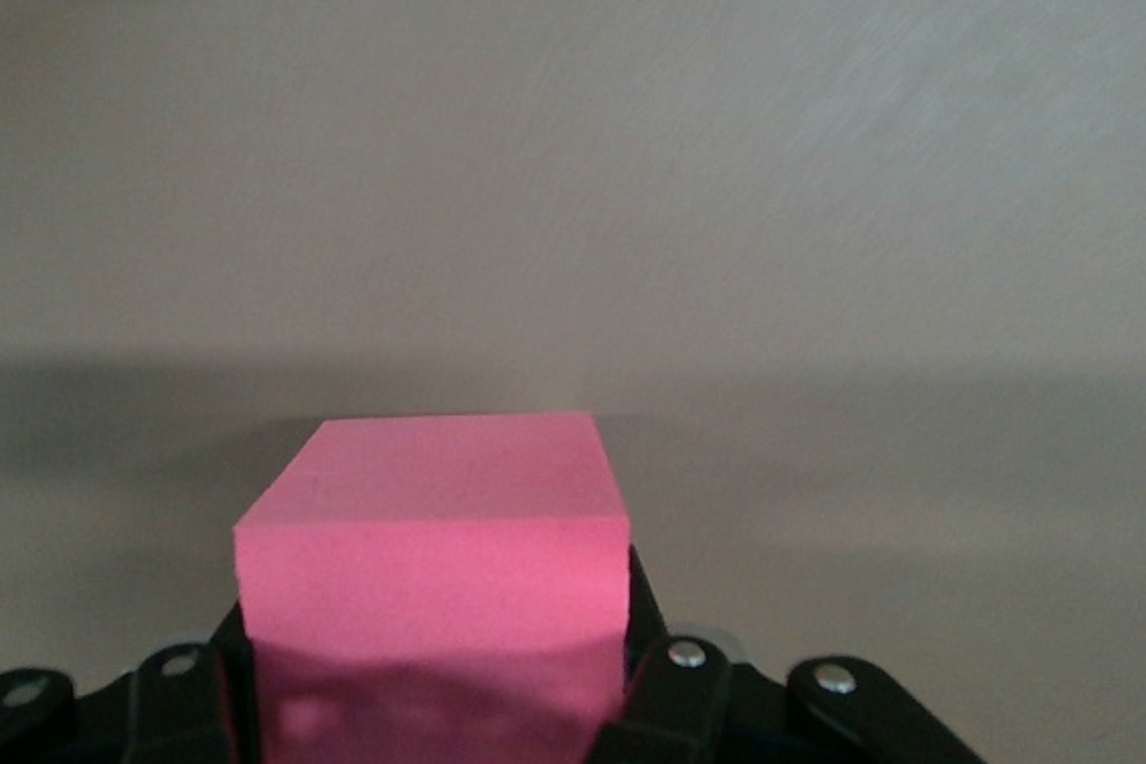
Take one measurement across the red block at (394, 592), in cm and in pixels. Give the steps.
Actual size ≈ 5.9 cm
Opposite edges: (241, 592), (626, 592)
Size in pixels = 626 − 241 = 385 px
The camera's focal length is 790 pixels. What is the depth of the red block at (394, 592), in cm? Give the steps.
Distance from the camera = focal length × actual size / size in pixels = 790 × 5.9 / 385 = 12.1 cm
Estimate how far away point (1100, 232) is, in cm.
19.8
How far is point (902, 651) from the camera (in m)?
0.207
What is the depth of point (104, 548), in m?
0.214
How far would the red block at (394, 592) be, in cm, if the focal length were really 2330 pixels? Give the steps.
Distance from the camera = focal length × actual size / size in pixels = 2330 × 5.9 / 385 = 35.7 cm
